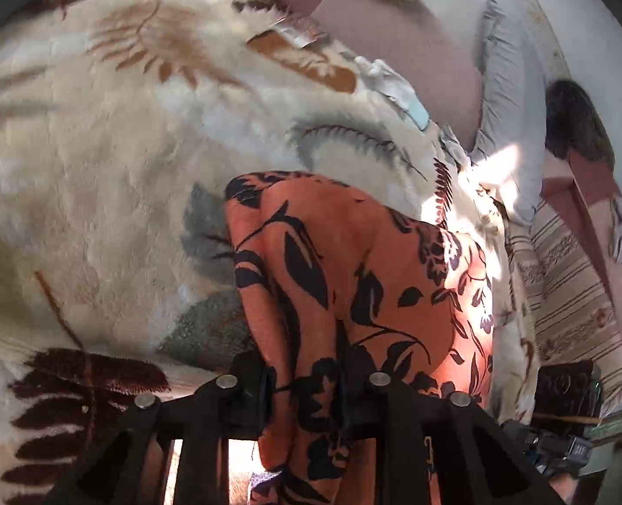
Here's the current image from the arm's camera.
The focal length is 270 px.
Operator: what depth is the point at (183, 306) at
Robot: approximately 107 millimeters
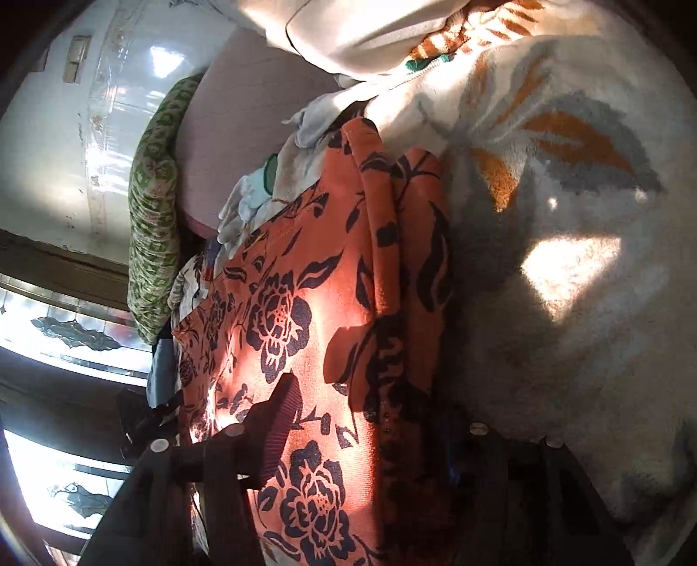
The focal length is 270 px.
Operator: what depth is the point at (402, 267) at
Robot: approximately 102 millimeters
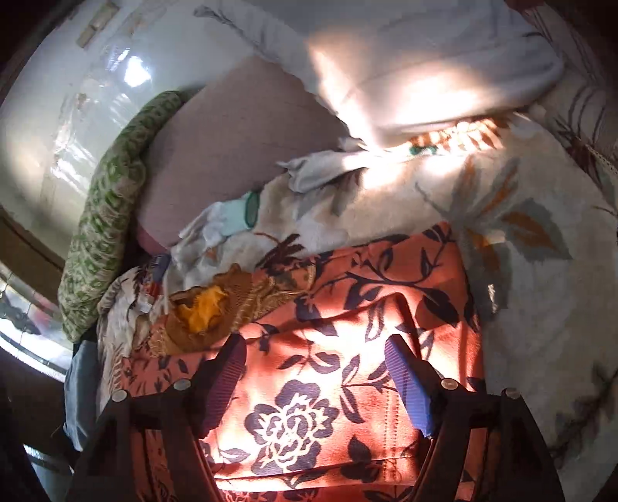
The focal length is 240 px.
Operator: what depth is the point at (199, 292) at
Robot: approximately 278 millimeters
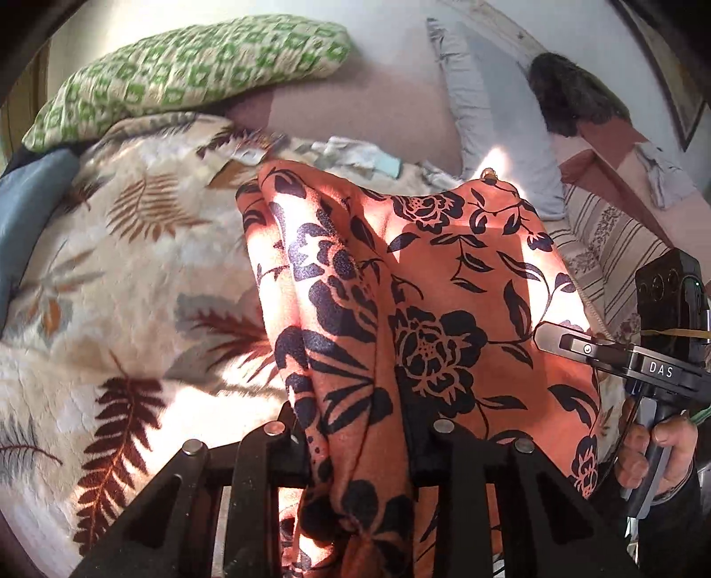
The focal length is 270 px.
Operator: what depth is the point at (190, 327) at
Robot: approximately 216 millimeters
